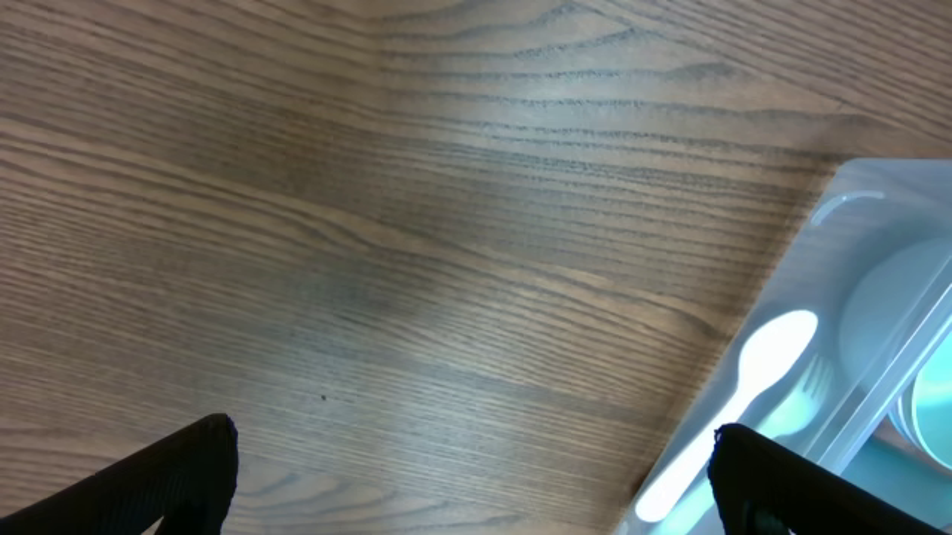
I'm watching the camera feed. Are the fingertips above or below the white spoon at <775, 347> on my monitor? In the frame, the fingertips are below the white spoon at <775, 347>.
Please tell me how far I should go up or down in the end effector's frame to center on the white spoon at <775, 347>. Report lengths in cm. Move 9.1 centimetres down.
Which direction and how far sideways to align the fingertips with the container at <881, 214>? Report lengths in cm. Looks like 21.8 centimetres right.
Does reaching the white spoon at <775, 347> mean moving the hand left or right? Going by the photo, right.
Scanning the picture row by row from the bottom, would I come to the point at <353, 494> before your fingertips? Yes.
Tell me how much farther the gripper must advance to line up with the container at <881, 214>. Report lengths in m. Roughly 0.175 metres ahead of the tips.
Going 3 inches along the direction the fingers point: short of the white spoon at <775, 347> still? yes
